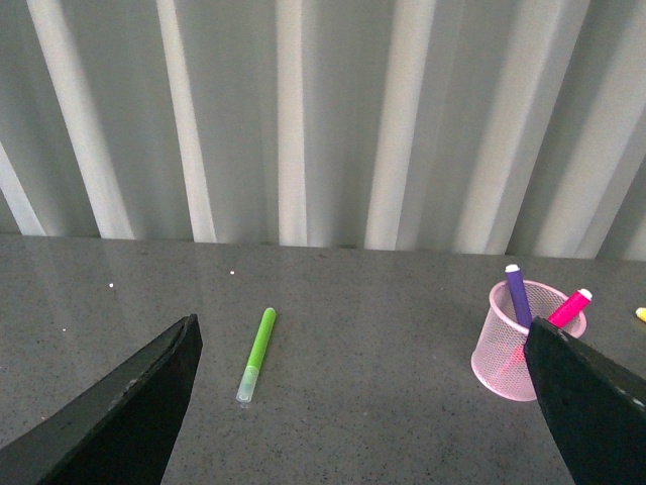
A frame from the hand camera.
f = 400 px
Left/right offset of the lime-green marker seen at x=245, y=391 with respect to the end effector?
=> Left by 9 cm.
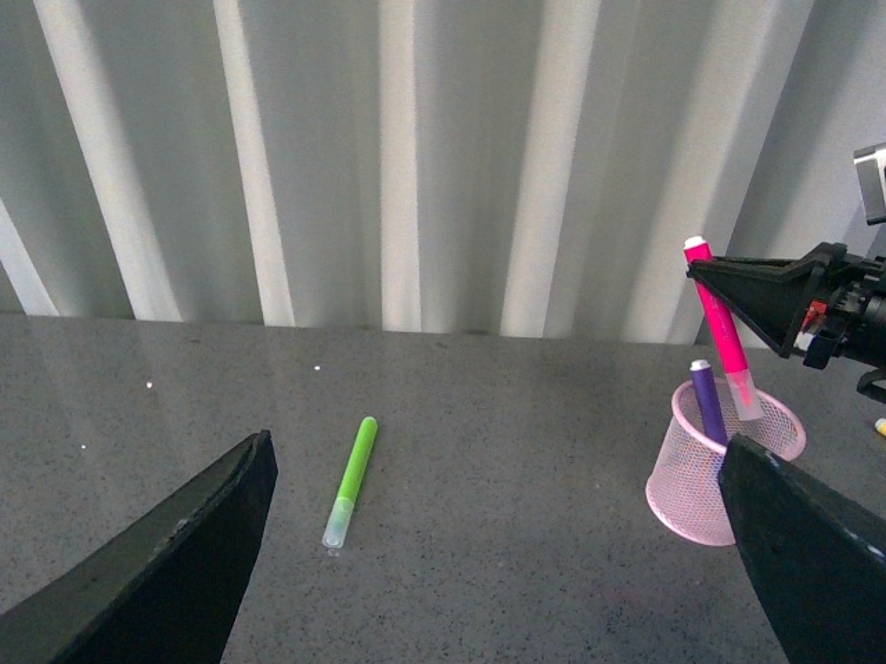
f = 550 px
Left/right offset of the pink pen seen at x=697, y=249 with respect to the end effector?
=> Right by 15 cm.
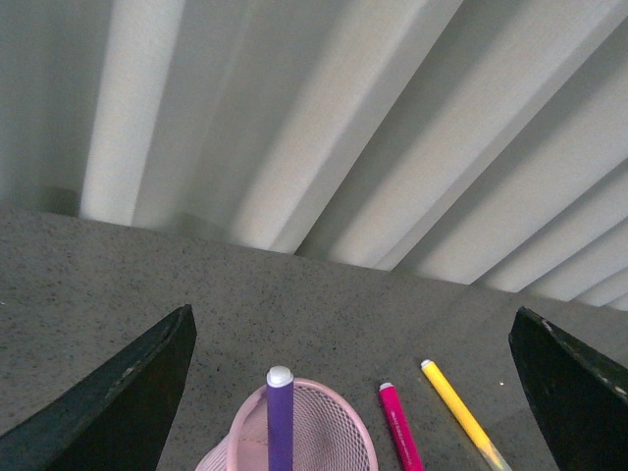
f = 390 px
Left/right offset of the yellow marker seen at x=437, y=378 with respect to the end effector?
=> Right by 13 cm.
